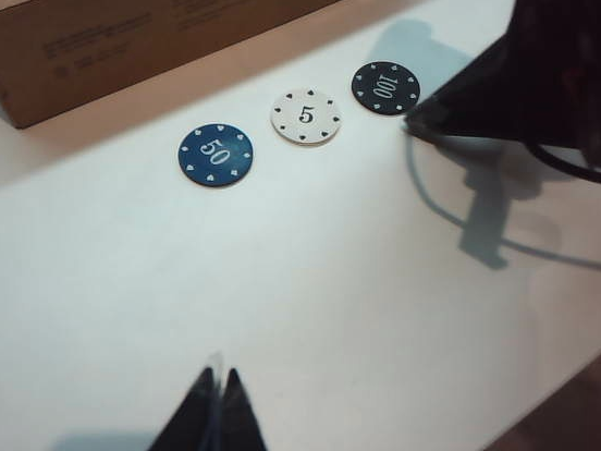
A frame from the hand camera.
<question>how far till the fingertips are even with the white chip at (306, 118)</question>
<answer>approx. 18.9 centimetres</answer>
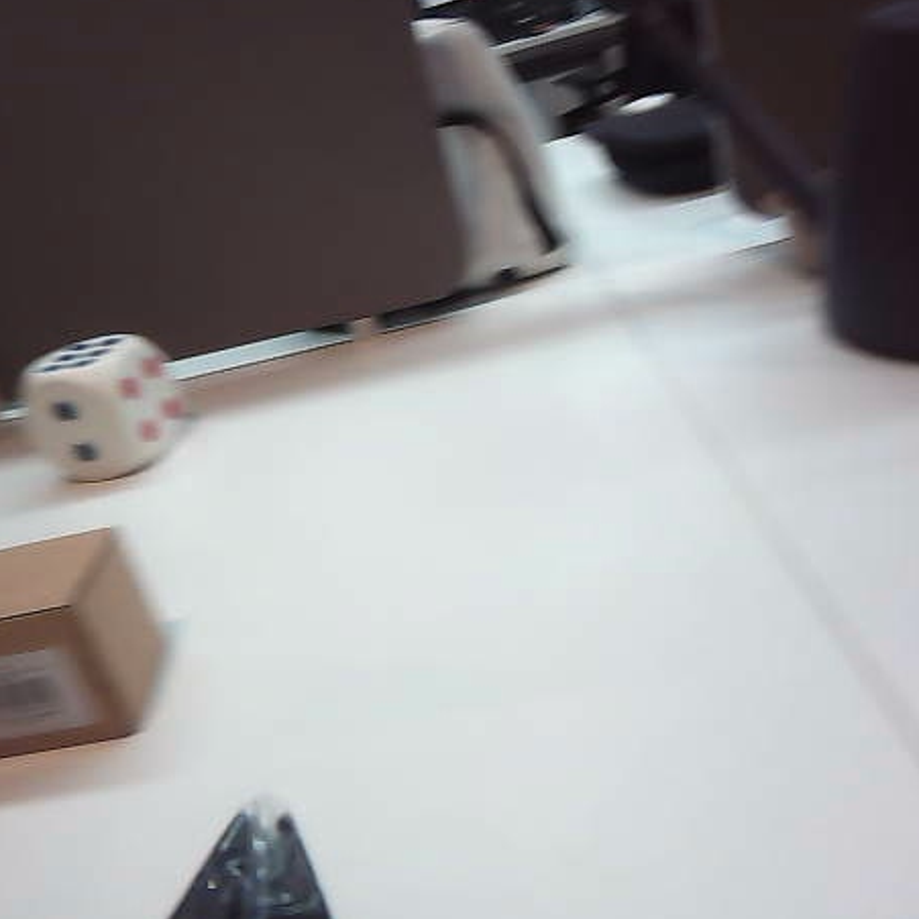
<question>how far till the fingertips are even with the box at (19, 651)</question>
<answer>approx. 21.2 centimetres</answer>
